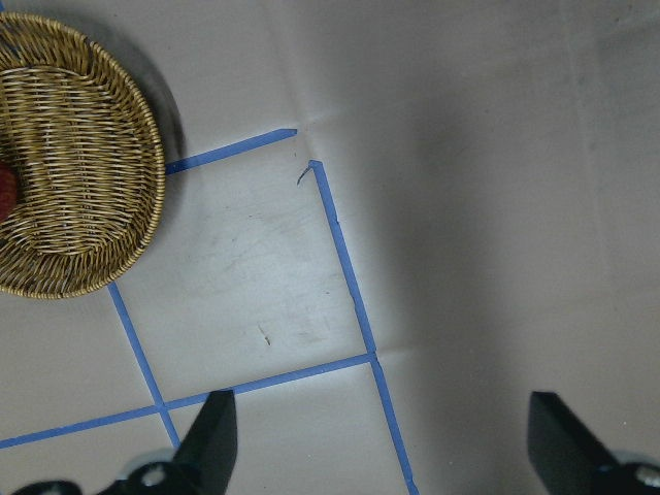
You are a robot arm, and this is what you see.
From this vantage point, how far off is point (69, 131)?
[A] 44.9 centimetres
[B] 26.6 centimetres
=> [A] 44.9 centimetres
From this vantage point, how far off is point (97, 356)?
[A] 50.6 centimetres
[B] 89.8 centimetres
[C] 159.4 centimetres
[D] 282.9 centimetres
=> [A] 50.6 centimetres
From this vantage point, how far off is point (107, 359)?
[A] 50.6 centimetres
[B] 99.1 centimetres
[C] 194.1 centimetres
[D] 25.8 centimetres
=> [A] 50.6 centimetres
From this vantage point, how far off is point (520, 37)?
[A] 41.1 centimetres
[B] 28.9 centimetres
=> [A] 41.1 centimetres
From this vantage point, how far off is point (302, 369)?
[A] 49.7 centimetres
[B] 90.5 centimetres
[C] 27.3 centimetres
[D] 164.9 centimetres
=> [A] 49.7 centimetres
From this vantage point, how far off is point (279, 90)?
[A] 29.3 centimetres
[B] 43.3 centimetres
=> [B] 43.3 centimetres
